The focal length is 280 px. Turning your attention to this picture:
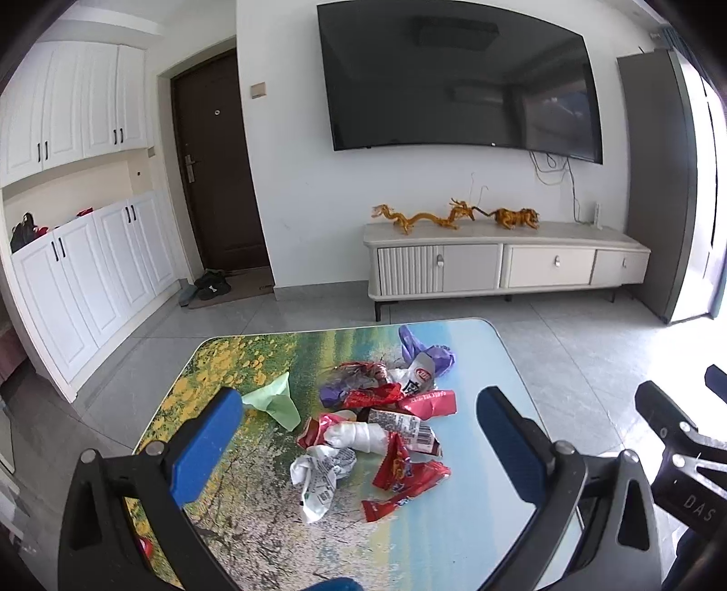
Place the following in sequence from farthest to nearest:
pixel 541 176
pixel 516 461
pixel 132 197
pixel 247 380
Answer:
pixel 132 197 → pixel 541 176 → pixel 247 380 → pixel 516 461

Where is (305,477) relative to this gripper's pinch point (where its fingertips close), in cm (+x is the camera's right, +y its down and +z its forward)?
(-5.2, 13.0, 9.8)

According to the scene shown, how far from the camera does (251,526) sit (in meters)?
0.208

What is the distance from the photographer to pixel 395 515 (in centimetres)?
21.6

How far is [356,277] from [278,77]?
1.215 metres

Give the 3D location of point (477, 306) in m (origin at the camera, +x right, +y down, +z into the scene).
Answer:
(0.613, 0.002, 1.370)

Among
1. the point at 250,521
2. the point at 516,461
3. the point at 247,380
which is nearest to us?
the point at 516,461

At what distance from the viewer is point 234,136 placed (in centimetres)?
170.7

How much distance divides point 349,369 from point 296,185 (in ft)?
4.113

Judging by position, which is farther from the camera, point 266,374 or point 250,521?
point 266,374

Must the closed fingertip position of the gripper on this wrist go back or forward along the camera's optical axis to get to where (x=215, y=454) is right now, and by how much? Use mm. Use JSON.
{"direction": "back", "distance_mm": 55}

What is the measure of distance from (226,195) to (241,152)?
1.245ft

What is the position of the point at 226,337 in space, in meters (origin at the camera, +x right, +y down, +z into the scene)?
(-0.278, 0.065, 0.532)

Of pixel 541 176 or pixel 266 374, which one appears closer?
pixel 266 374

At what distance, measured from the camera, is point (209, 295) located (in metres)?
1.820

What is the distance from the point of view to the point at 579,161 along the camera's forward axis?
107.6 cm

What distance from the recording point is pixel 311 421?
30.1 cm

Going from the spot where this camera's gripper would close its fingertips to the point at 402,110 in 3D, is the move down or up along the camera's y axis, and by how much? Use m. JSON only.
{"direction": "up", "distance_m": 0.934}

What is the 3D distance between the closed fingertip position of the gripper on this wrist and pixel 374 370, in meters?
0.212

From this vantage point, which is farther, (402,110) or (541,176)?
(541,176)

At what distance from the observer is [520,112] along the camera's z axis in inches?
38.27

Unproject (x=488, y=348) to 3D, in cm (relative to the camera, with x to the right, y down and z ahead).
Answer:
(20.7, 6.8, 41.2)

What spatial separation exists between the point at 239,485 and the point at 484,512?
0.268 meters

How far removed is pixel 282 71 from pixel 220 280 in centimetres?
151.2

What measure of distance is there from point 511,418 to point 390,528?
0.218 metres

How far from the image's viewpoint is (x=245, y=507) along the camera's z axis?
0.228 meters

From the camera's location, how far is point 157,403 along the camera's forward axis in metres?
0.976
